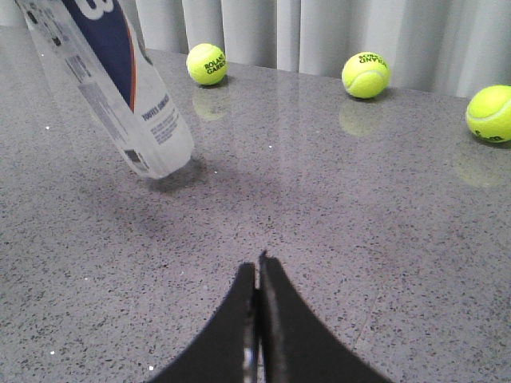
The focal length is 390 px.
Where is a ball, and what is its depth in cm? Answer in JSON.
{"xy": [366, 73], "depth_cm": 57.2}
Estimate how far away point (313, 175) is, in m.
0.442
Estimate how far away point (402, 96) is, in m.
0.613
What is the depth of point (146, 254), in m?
0.350
